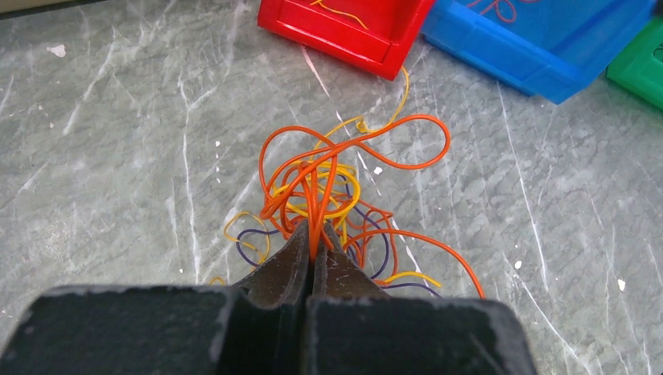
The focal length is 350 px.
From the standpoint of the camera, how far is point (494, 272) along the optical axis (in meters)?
0.282

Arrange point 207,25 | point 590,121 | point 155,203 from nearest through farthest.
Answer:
point 155,203, point 207,25, point 590,121

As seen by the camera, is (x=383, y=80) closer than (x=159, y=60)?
No

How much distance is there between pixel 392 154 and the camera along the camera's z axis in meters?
0.294

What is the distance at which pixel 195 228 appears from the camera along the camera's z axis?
0.790 ft

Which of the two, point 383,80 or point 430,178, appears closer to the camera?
point 430,178

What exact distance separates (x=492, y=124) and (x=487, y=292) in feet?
0.515

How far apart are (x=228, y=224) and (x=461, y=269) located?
0.603 feet

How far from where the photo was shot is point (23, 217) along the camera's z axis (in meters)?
0.219

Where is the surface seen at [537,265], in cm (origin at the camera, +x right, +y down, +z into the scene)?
(17.6, 6.6, 29.3)

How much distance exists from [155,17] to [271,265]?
28.0 centimetres

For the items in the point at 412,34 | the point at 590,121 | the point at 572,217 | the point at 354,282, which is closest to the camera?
the point at 354,282

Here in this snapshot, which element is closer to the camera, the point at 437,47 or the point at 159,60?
the point at 159,60

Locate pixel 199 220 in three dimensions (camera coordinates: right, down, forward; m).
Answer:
(-0.092, 0.023, 0.243)

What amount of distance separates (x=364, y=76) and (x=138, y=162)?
0.647ft

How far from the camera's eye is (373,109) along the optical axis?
0.304 meters

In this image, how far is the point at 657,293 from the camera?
31.2 cm

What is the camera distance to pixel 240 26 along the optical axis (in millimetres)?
300

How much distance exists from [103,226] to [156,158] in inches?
2.23

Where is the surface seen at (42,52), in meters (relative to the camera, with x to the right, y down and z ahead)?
(-0.213, -0.099, 0.254)

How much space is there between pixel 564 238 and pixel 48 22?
0.459 m

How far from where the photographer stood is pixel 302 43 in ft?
0.923

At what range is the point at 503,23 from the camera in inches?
14.59
